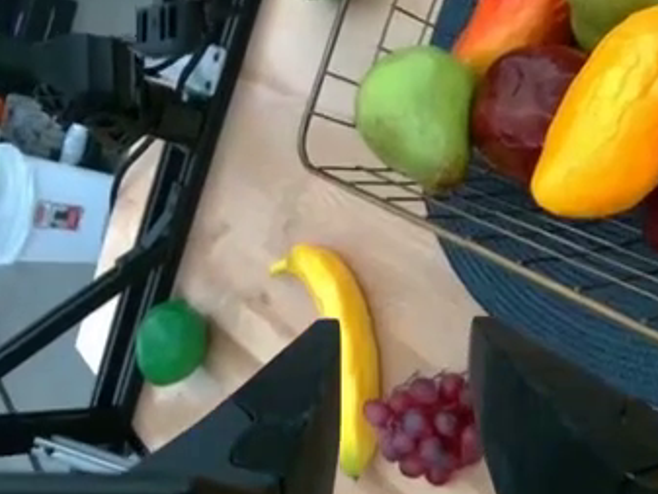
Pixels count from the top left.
> Determine whether the green pear near <414, 92> is narrower than 1 inch.
No
> Please estimate how far the yellow mango near <602, 168> lies from the green pear near <414, 92>. [inches] Round it. Spell it out.
Five inches
> I'd like to know which is nearer the camera: the green pear near <414, 92> or the yellow mango.
The yellow mango
